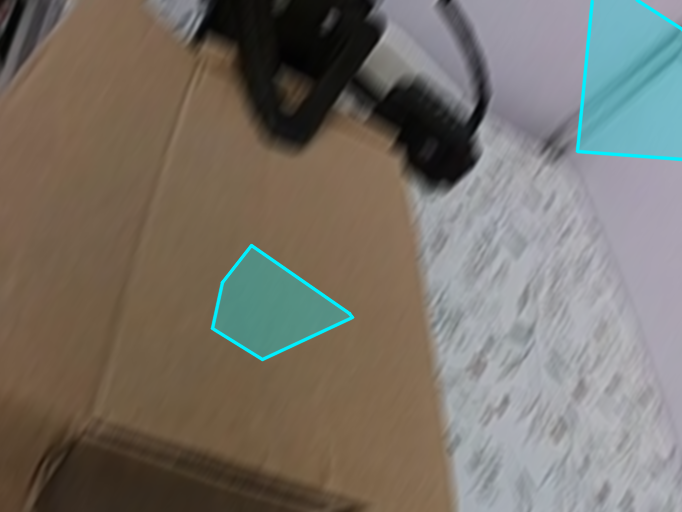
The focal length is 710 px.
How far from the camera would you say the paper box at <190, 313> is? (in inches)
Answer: About 6.3 inches
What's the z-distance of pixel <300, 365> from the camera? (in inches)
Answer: About 6.7 inches
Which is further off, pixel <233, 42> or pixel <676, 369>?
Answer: Pixel <676, 369>
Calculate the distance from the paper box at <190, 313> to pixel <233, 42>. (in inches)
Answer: About 5.3 inches
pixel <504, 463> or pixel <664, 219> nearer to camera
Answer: Pixel <504, 463>
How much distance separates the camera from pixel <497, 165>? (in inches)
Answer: About 32.7 inches
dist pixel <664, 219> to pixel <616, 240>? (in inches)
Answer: About 3.0 inches
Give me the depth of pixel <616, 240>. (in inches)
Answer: About 35.0 inches
